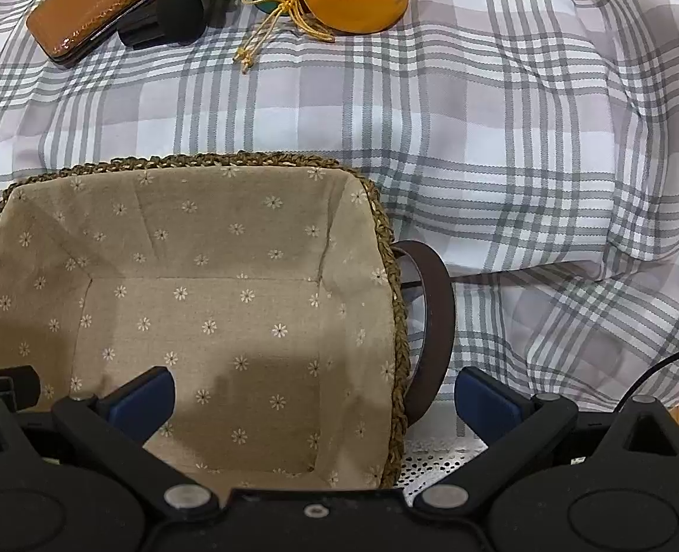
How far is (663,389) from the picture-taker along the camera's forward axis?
0.237m

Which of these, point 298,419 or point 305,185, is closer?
point 305,185

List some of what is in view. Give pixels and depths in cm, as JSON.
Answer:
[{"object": "black cylinder", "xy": [164, 20], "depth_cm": 22.0}, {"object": "brown leather case", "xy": [90, 12], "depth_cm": 22.6}, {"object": "plaid cloth", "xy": [513, 123], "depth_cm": 22.6}, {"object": "woven basket", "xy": [393, 288], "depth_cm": 19.8}]

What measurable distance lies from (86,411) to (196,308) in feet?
0.684

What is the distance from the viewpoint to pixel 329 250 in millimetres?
263

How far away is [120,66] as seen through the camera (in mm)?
234

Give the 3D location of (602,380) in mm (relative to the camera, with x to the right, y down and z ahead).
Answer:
(192, 77, 274)

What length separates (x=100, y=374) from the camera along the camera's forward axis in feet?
0.834

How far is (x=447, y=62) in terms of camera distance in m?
0.222

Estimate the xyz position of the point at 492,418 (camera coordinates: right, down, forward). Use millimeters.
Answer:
(39, 36, 104)

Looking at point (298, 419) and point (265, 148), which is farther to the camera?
point (298, 419)

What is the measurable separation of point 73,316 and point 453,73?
11.29 inches

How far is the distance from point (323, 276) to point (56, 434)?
21.6cm

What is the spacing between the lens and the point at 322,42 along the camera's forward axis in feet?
0.754

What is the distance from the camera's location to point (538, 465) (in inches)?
2.72

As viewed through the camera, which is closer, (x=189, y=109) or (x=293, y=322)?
(x=189, y=109)

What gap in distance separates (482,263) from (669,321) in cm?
14.5

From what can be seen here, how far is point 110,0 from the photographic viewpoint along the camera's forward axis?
228 mm
